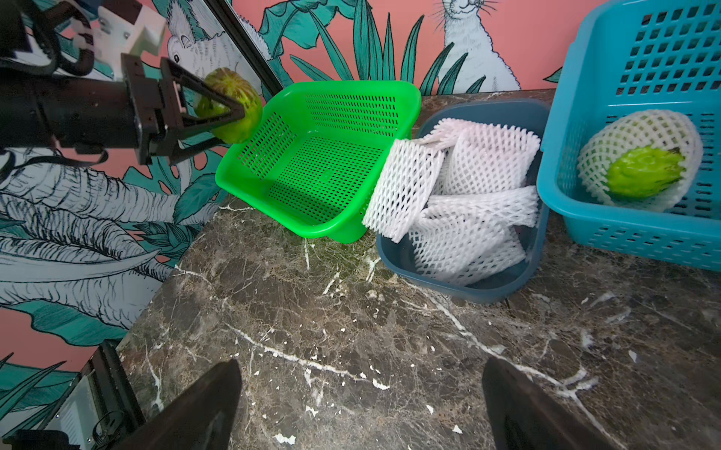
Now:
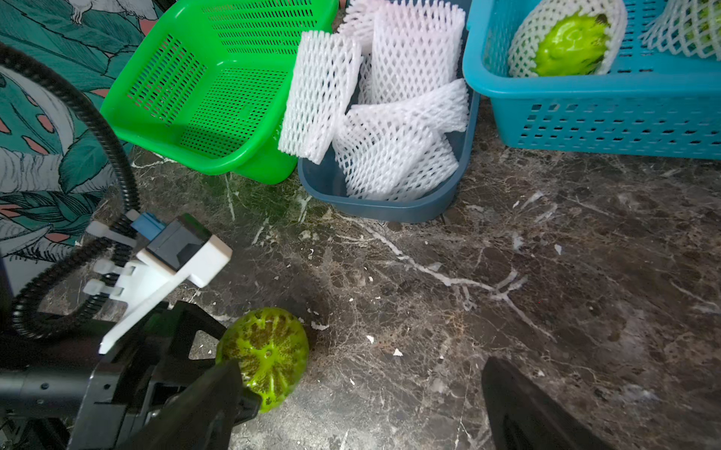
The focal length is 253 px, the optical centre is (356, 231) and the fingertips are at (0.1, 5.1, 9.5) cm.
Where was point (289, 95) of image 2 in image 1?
[377, 183]
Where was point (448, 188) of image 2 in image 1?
[515, 280]
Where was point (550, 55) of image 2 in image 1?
[622, 171]
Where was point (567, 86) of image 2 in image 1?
[637, 219]
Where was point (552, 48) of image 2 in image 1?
[623, 167]
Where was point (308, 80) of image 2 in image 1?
[396, 175]
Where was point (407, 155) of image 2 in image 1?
[479, 245]
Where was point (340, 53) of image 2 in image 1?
[427, 160]
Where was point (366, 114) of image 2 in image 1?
[444, 209]
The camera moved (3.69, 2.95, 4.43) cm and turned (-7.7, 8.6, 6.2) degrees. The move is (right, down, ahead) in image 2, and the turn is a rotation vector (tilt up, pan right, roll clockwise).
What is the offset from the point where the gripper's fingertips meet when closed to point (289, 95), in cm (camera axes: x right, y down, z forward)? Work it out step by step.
Match in image 1: (377, 183)
Lens distortion: small, but non-square pixels can throw off triangulation
Depth ≈ 24.1 cm
Right of the camera ≈ -6.5 cm
Down from the camera ≈ -12.1 cm
Offset = (right, down, depth) - fingertips = (-6.5, -12.1, 24.1) - (0.1, 5.1, 9.5) = (-6.6, -17.2, 14.6) cm
Between the fingers? no
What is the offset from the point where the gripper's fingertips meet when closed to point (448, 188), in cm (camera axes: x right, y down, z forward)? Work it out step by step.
Match in image 1: (515, 280)
Lens distortion: small, but non-square pixels can throw off triangulation
Depth ≈ 19.7 cm
Right of the camera ≈ 7.1 cm
Down from the camera ≈ -3.1 cm
Offset = (right, down, depth) - fingertips = (7.1, -3.1, 19.7) - (0.1, 5.1, 9.5) = (7.0, -8.2, 10.2) cm
Between the fingers? no
